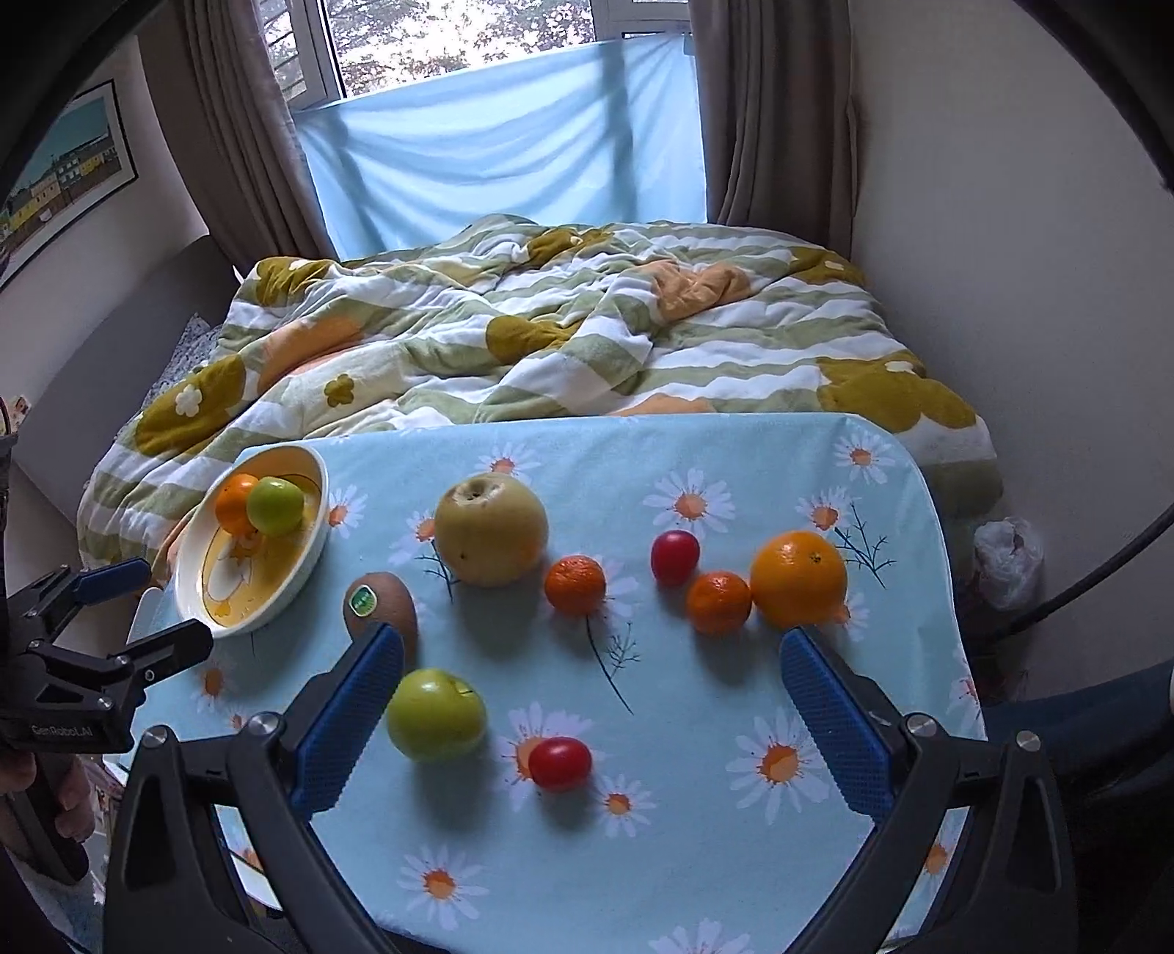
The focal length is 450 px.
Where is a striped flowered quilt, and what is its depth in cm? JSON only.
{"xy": [551, 331], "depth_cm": 72.2}
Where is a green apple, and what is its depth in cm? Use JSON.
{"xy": [437, 714], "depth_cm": 19.4}
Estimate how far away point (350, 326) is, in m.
0.819
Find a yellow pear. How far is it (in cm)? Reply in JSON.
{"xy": [490, 540], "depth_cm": 25.0}
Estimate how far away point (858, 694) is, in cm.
7.5
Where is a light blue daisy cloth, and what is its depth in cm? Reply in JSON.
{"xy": [734, 734], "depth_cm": 21.4}
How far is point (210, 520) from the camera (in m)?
0.336
